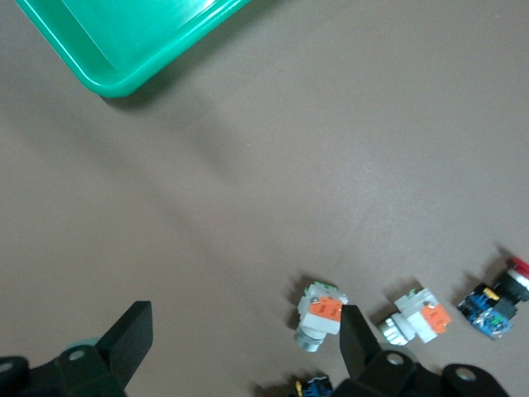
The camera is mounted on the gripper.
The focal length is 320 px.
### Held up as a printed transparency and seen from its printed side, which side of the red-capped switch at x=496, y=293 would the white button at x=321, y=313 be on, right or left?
left

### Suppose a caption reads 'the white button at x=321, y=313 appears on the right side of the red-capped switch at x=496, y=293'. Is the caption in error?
yes

